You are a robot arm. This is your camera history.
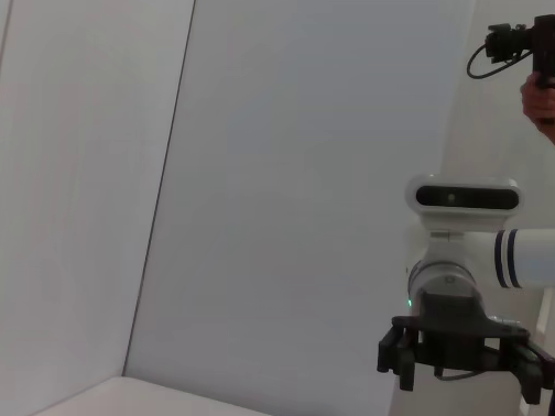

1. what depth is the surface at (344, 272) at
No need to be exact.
938 mm
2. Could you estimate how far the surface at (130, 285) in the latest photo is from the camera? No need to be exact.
954 mm
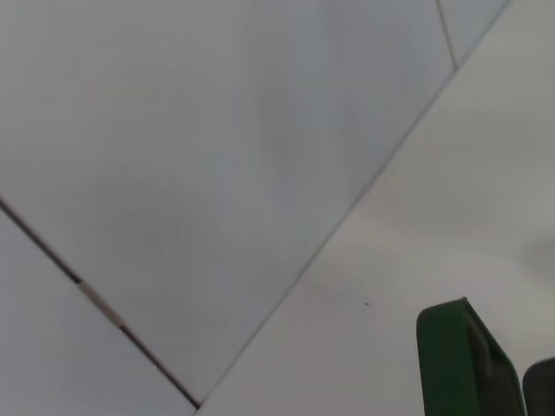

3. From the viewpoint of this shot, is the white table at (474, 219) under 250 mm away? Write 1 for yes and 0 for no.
0
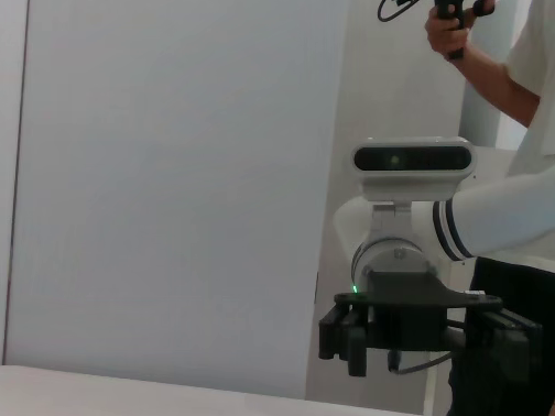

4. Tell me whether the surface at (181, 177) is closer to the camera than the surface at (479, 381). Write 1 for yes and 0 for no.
1
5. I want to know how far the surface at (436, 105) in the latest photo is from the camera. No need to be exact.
1826 mm
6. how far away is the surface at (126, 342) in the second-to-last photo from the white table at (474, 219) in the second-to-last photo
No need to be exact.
271 mm
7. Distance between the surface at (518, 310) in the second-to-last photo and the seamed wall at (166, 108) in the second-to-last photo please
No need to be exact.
262 mm
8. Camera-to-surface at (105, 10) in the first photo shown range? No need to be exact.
779 mm
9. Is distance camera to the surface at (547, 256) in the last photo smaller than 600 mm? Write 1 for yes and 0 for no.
0
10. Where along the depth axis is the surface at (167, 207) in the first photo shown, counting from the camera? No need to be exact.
968 mm
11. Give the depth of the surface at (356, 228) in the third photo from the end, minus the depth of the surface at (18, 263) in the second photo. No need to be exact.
572 mm
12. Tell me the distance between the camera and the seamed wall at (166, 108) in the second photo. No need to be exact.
409 mm
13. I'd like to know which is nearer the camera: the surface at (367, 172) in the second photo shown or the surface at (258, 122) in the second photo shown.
the surface at (258, 122) in the second photo shown
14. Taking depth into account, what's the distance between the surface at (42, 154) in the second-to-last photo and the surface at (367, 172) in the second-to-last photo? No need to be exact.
297 mm
